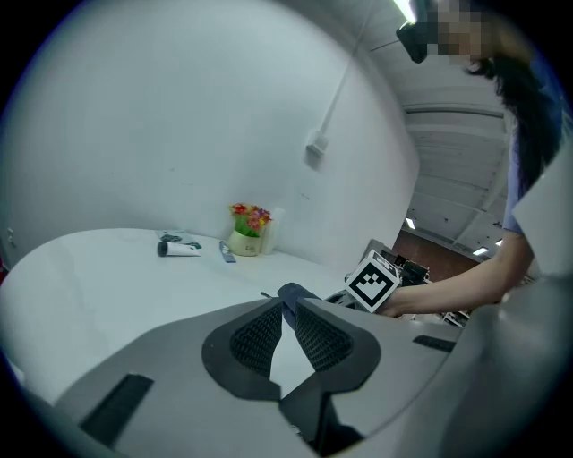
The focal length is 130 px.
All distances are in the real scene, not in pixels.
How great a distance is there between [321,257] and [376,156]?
2.965ft

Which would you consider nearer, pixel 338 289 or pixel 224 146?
pixel 224 146

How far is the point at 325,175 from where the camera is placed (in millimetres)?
702

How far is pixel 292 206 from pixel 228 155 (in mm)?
365

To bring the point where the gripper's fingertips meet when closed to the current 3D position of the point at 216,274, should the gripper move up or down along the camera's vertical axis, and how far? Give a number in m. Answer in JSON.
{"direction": "down", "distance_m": 0.062}

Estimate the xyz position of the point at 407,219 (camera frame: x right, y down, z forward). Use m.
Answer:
(4.046, -0.414, 3.711)

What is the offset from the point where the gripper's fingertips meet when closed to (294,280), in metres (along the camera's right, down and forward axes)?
(0.013, 0.125, 0.368)

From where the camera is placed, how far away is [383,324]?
0.061 m

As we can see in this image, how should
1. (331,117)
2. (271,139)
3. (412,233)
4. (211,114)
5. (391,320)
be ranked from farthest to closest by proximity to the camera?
(412,233), (331,117), (271,139), (211,114), (391,320)

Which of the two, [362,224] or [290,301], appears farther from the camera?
[362,224]

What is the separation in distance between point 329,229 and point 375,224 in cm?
66.5

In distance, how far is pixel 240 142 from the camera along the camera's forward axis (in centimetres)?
45.5

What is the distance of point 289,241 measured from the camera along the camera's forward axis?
0.730 metres

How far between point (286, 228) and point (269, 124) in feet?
1.597

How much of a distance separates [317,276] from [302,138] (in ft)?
2.138

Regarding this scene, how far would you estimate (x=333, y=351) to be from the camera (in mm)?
61

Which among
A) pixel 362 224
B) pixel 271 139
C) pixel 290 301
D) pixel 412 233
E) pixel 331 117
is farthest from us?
pixel 412 233

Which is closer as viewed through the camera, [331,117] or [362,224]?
[331,117]

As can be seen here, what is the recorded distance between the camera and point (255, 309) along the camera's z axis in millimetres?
86

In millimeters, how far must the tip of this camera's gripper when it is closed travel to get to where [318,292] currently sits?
397

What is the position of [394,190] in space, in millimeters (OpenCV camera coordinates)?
(1131, -447, 1197)

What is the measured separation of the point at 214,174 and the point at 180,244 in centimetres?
28.3

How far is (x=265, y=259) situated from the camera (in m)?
0.547

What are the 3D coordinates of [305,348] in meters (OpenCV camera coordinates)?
(0.014, 0.092, 0.087)

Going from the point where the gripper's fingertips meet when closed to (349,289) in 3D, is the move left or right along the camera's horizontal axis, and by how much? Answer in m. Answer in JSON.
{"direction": "right", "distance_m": 0.089}

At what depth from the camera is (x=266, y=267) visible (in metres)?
0.485

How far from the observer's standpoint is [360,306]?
18.4cm
